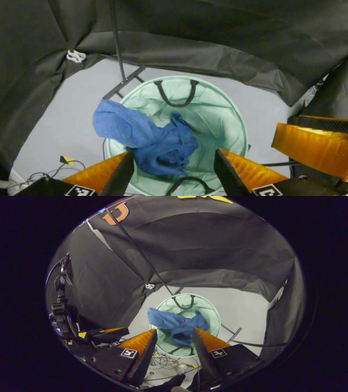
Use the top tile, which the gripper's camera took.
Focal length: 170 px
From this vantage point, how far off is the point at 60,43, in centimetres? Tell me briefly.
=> The camera is 69 cm from the point at 60,43.
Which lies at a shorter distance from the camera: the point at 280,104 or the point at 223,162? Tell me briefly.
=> The point at 223,162 is closest.
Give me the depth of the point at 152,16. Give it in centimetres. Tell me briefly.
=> That's 65 cm.
